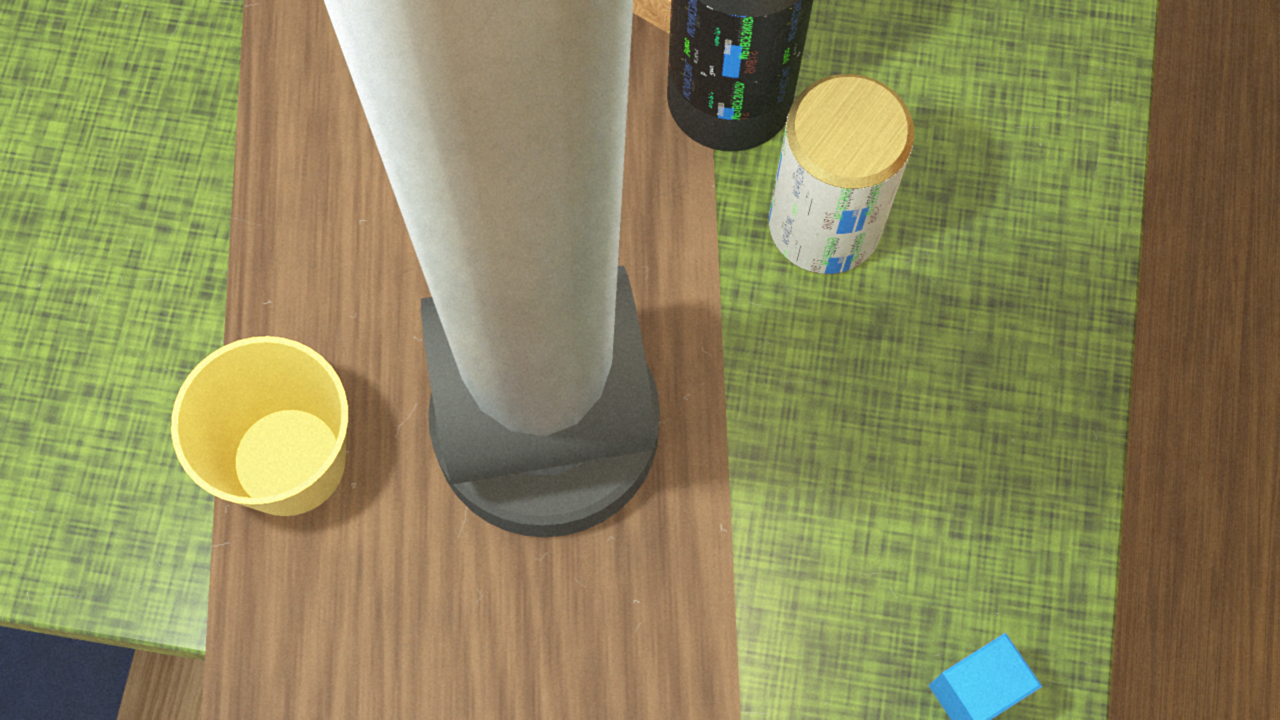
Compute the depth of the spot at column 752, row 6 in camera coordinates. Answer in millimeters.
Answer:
831
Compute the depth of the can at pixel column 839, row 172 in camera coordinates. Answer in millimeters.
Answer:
844
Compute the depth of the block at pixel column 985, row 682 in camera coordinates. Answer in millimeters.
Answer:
835
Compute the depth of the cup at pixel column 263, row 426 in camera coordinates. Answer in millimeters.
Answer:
918
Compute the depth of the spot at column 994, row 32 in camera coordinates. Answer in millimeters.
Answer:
1012
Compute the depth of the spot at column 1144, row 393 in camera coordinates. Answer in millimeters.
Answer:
1719
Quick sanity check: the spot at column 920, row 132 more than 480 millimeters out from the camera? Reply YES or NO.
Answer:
YES
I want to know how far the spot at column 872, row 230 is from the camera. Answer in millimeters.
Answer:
911
